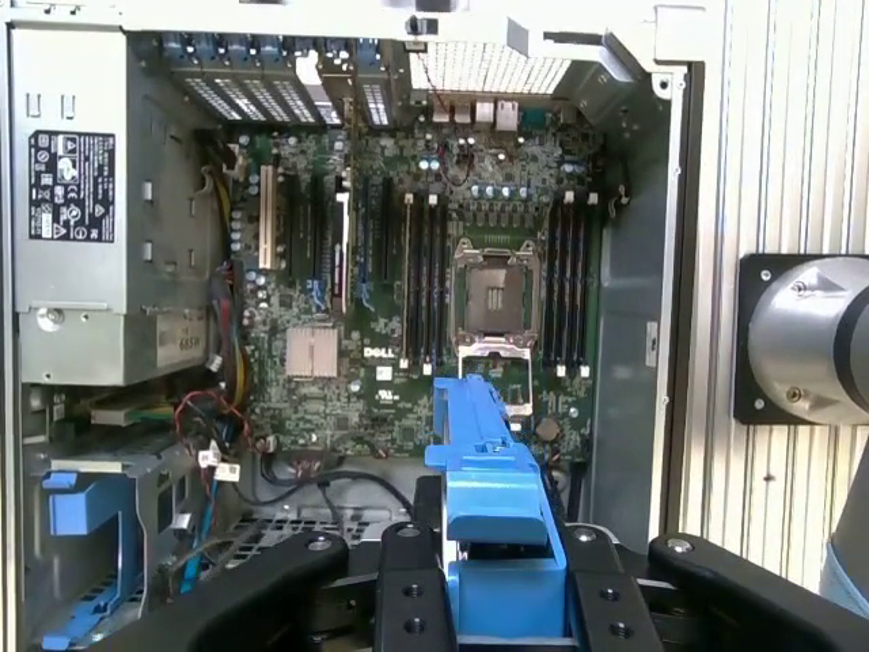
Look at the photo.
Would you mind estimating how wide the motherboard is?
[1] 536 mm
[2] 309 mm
[2]
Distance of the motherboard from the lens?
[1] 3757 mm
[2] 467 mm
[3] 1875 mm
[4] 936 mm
[2]
